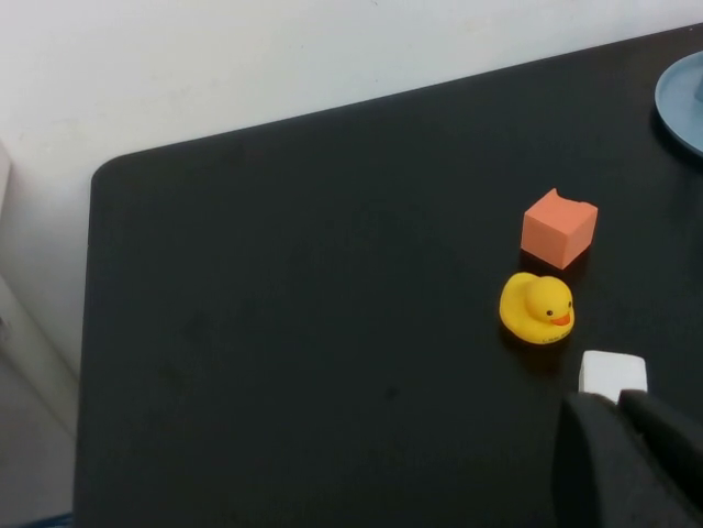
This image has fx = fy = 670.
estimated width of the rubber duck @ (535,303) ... 48 mm
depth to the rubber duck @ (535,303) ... 434 mm
